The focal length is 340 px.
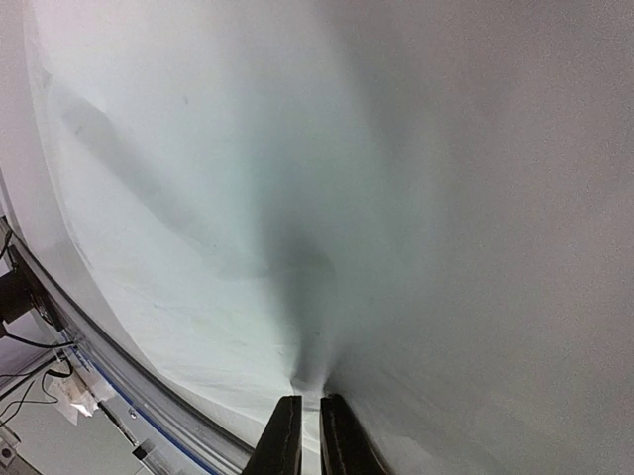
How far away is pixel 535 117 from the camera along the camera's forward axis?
3.7 centimetres

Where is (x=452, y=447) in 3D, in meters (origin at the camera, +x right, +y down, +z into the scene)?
(0.038, 0.056, 0.074)

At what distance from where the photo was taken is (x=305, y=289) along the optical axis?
0.07 meters

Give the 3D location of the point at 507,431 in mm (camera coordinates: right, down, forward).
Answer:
(46, 45, 61)

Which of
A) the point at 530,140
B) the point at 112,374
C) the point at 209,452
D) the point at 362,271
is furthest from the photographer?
the point at 112,374

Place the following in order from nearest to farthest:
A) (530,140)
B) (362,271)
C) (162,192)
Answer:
1. (530,140)
2. (362,271)
3. (162,192)

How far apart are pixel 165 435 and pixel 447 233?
275 mm

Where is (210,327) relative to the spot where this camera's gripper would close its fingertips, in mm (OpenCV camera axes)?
(-35, -22, 14)

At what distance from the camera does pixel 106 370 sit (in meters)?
0.26

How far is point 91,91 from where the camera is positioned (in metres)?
0.10

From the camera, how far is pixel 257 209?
0.230 feet

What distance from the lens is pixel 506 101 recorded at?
38 millimetres

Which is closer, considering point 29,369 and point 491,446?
point 491,446

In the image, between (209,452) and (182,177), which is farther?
(209,452)

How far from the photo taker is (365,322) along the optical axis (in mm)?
68

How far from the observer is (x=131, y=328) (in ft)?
0.56

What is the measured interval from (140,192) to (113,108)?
0.095ft

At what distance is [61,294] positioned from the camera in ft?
0.96

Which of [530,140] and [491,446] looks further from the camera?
[491,446]

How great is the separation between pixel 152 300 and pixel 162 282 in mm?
22

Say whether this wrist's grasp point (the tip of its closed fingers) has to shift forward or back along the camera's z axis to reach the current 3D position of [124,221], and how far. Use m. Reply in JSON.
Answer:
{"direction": "forward", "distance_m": 0.021}

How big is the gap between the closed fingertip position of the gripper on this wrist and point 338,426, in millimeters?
21

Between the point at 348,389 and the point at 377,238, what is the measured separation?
0.05m

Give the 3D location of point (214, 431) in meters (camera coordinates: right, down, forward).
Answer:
(-0.056, 0.114, 0.173)

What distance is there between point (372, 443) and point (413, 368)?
1.74 inches

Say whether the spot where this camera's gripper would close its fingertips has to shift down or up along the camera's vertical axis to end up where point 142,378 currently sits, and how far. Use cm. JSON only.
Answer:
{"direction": "down", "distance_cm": 4.9}

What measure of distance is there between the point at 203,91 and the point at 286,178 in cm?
2.6
